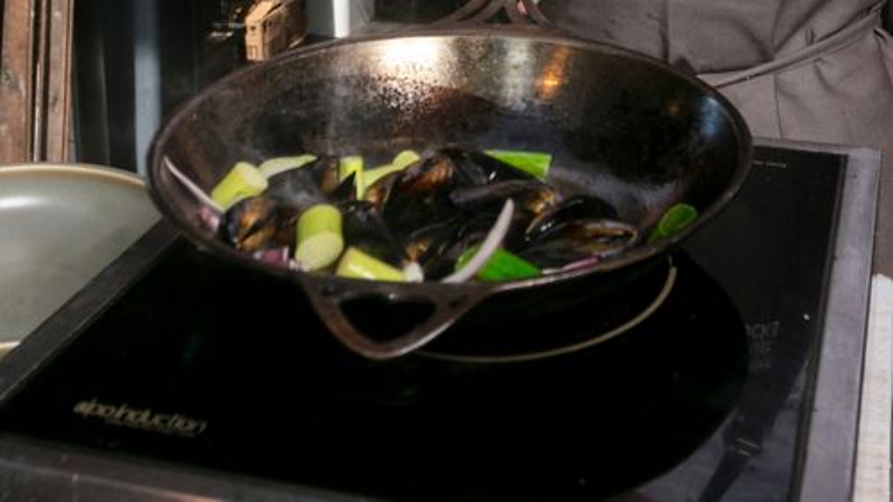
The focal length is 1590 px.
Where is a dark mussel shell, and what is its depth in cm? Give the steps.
Pixel: (579, 242)
Edge pixels: (518, 252), (638, 231)
Size in the image = sqrt((638 - 518)**2 + (252 - 231)**2) = 122 px
Real size ~ 7.0 cm
Depth = focal length * real size / size in the image = 1590 * 7.0 / 122 = 91.2 cm
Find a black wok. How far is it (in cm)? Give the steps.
Pixel: (470, 108)
Edge pixels: (154, 150), (749, 150)
Size in the image = 749 - 154 = 595 px
Real size ~ 38.3 cm
Depth = focal length * real size / size in the image = 1590 * 38.3 / 595 = 102.3 cm
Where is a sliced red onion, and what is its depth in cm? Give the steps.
Pixel: (486, 245)
Edge pixels: (456, 283), (513, 202)
Size in the image = sqrt((513 - 456)**2 + (283 - 202)**2) = 99 px
Real size ~ 5.3 cm
Depth = focal length * real size / size in the image = 1590 * 5.3 / 99 = 85.1 cm
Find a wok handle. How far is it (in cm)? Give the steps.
Pixel: (392, 293)
Edge pixels: (315, 309), (475, 304)
Size in the image = sqrt((475 - 315)**2 + (309 - 304)**2) = 160 px
Real size ~ 7.6 cm
Depth = focal length * real size / size in the image = 1590 * 7.6 / 160 = 75.5 cm
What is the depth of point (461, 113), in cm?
106.2
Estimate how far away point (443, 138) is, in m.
1.062
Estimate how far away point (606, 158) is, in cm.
103.1
